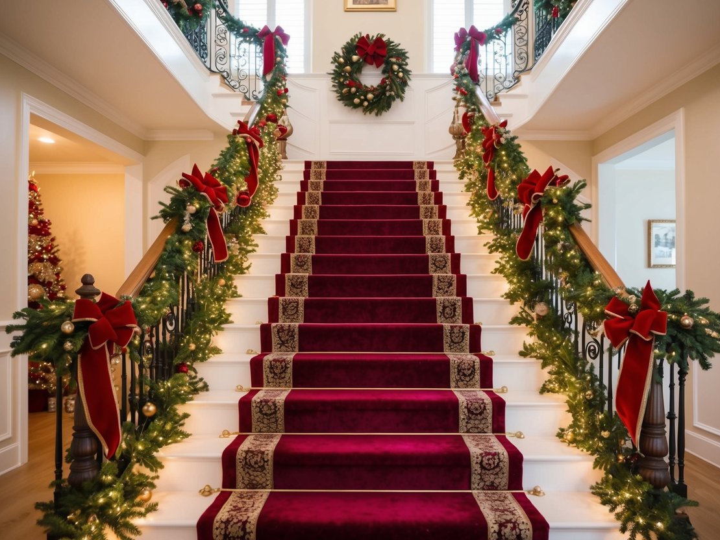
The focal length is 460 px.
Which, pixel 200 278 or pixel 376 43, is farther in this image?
pixel 376 43

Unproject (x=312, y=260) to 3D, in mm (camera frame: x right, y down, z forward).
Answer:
(-393, -78, 3858)

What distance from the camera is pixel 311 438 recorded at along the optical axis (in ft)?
8.01

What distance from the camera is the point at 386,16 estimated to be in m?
7.62

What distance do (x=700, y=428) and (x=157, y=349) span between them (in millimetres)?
4039

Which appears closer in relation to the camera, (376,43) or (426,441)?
(426,441)

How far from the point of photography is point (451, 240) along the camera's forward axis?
401cm

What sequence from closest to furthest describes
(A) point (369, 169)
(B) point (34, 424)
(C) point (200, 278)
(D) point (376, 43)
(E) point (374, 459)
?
(E) point (374, 459)
(C) point (200, 278)
(B) point (34, 424)
(A) point (369, 169)
(D) point (376, 43)

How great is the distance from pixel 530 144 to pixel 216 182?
451 centimetres

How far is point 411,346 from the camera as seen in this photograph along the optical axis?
10.0 feet

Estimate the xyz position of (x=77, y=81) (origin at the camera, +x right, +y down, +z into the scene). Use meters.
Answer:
(-2.69, -1.80, 4.48)

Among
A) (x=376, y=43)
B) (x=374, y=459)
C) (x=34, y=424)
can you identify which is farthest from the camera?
(x=376, y=43)

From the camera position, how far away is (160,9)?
406cm

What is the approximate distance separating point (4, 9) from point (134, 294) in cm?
250

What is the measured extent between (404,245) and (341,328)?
131cm

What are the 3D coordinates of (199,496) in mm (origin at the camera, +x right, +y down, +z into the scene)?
(-755, 1070, 2199)

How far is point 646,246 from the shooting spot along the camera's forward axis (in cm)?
724

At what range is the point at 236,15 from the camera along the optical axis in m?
7.94

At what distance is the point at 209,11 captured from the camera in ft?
18.1

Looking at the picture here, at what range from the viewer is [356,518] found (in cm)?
197

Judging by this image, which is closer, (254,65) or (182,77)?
(182,77)

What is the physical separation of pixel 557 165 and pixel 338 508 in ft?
17.6

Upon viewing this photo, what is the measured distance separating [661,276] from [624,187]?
1538mm
